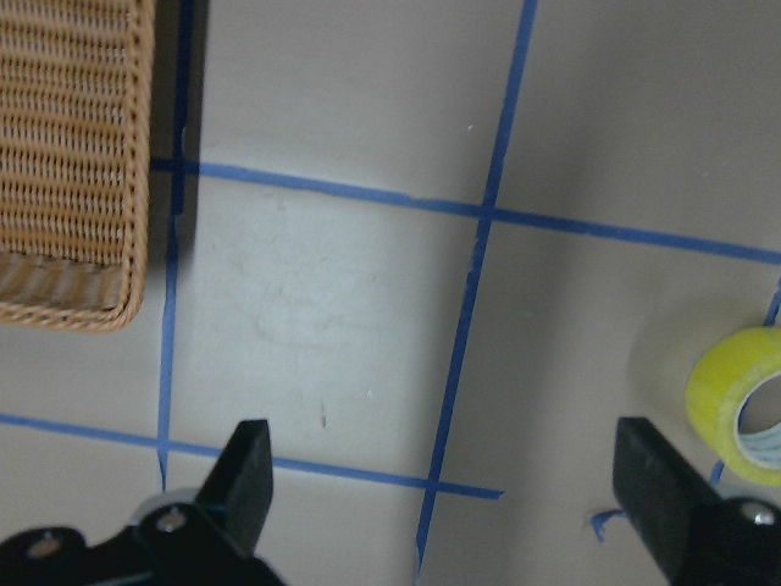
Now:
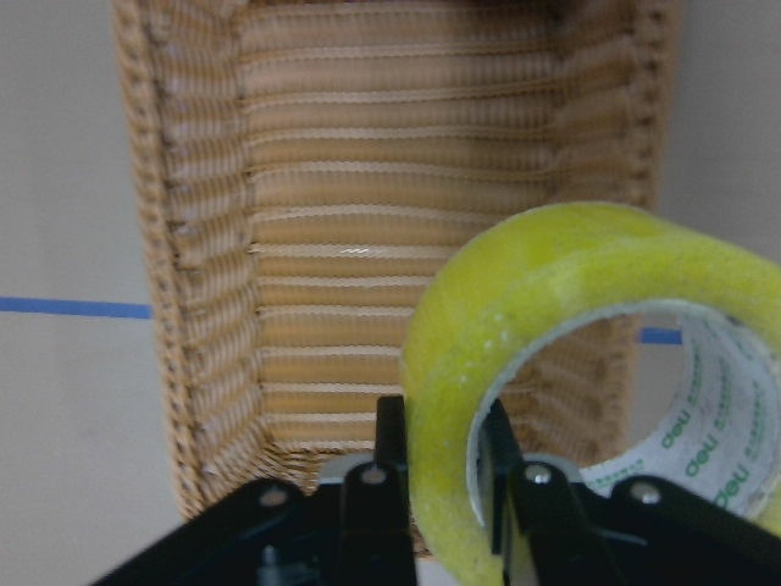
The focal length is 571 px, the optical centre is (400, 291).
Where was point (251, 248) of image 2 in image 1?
out of view
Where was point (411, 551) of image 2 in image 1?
on the gripper
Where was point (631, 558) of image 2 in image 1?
on the gripper
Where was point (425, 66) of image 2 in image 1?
out of view
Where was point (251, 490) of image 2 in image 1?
on the gripper
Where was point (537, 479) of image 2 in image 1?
on the gripper
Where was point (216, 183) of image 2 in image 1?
out of view
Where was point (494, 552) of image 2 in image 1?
on the gripper
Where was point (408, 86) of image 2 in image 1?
out of view
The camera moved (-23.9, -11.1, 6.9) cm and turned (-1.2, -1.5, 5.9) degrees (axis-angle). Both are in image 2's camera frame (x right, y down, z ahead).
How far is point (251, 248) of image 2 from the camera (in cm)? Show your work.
Same point in image 1: out of view, so can't triangulate
Depth by eye: about 34.3 cm
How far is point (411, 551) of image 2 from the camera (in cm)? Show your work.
Same point in image 1: it moves with the camera, so can't triangulate
Depth by eye: about 8.4 cm
